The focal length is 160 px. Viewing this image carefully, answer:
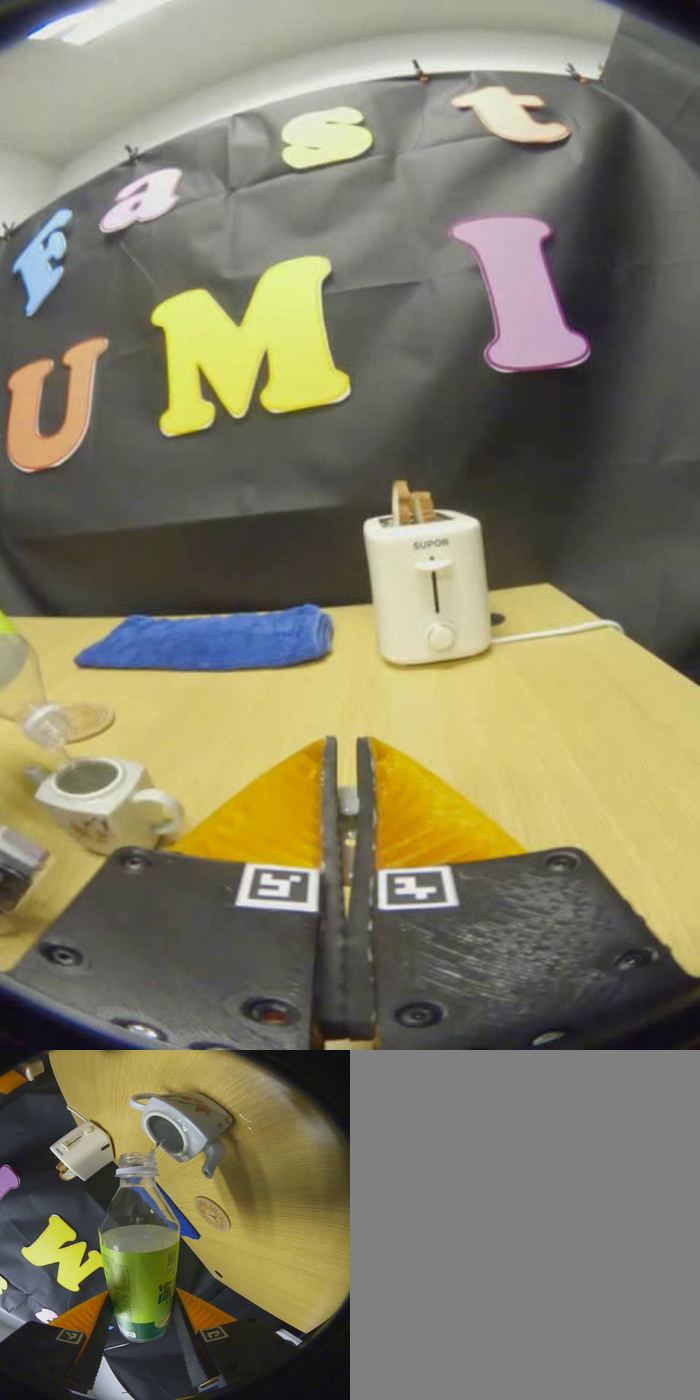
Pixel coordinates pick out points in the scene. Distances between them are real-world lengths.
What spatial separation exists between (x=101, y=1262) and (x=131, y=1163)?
630mm

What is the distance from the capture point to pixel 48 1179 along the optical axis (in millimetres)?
454

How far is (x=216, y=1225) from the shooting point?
363 mm

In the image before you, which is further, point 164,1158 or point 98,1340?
point 164,1158

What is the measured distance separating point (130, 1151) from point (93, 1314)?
1.330ft

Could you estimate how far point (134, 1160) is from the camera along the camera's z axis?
0.289ft

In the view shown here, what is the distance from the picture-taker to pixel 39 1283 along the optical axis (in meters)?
0.507

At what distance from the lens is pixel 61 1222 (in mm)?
512

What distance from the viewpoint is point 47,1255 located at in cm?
50.6

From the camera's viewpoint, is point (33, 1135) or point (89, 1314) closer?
point (89, 1314)

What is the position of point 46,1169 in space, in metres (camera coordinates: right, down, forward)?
(-0.512, -0.280, 0.441)

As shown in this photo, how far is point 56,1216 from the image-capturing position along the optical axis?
0.497m

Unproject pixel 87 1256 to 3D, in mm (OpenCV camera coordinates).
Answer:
(-367, 152, 574)

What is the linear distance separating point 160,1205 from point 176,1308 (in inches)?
3.65

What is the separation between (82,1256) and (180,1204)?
48.0cm

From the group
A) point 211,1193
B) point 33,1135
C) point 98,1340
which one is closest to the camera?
point 98,1340

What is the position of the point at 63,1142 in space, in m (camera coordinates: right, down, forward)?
(-0.279, -0.259, 0.277)

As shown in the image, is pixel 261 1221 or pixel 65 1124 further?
pixel 65 1124

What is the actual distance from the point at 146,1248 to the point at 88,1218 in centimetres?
56.8

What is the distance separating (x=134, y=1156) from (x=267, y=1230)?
0.228 meters

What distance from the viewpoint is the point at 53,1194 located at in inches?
18.67

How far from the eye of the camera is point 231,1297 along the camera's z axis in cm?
82.3

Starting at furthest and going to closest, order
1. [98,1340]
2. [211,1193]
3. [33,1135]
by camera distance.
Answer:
[33,1135] → [211,1193] → [98,1340]
